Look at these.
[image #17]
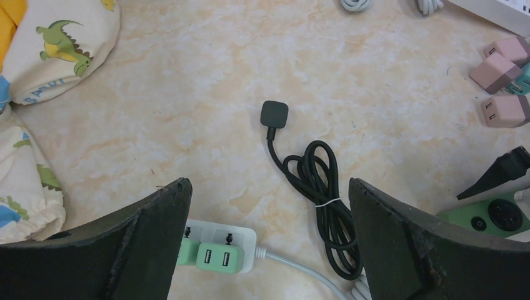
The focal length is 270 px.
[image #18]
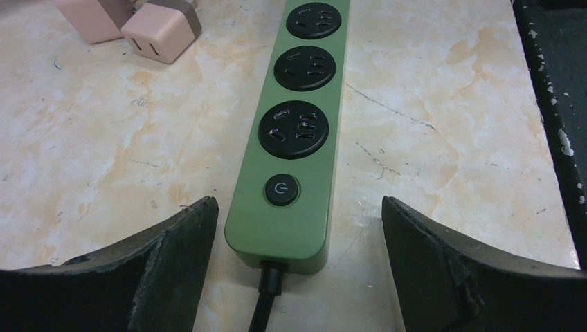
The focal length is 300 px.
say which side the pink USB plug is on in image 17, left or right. right
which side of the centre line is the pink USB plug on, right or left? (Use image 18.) left
